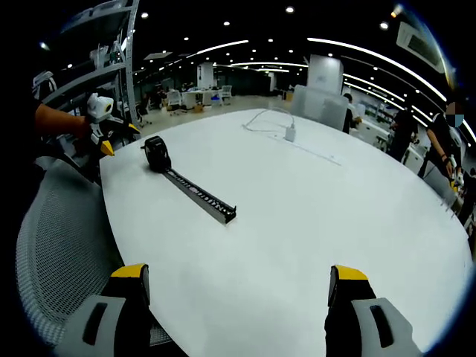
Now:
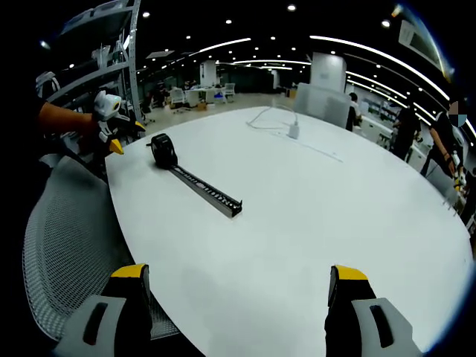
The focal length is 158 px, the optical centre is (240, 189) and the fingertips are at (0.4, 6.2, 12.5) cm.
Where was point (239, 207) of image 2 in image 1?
[232, 213]
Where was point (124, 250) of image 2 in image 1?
[116, 255]
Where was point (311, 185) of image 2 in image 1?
[308, 189]
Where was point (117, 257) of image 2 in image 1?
[109, 263]
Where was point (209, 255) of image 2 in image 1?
[202, 262]
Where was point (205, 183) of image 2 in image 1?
[199, 188]
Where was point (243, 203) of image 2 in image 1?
[237, 209]
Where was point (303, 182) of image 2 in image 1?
[299, 186]
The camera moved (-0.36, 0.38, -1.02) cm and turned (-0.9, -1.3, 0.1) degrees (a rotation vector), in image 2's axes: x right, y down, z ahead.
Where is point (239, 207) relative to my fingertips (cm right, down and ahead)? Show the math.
Match in image 1: (232, 213)
Lens distortion: small
Without the rotation = (232, 213) rotated by (0.9, 1.3, -0.1) degrees = (236, 210)
Shift in x = 236 - 239 = -3 px, too small to triangulate
Depth by eye ≈ 26.1 cm
Right of the camera = (x - centre x) · depth / focal length = (239 - 240) · 26.1 / 158 = -0.2 cm
Down from the camera = (y - centre y) · depth / focal length = (207 - 189) · 26.1 / 158 = 3.0 cm
From the fingertips = (right, down, depth) - fingertips = (-0.2, 3.0, 26.1) - (0.4, 6.2, 12.5) = (-0.6, -3.2, 13.6) cm
Between the fingers? no
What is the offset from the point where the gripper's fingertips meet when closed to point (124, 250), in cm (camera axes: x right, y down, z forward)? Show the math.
Match in image 1: (116, 255)
Lens distortion: too large to triangulate
Depth by eye ≈ 21.5 cm
Right of the camera ≈ -21.2 cm
Down from the camera ≈ 11.1 cm
From the fingertips = (right, down, depth) - fingertips = (-21.2, 11.1, 21.5) - (0.4, 6.2, 12.5) = (-21.6, 4.9, 9.0) cm
Between the fingers? no
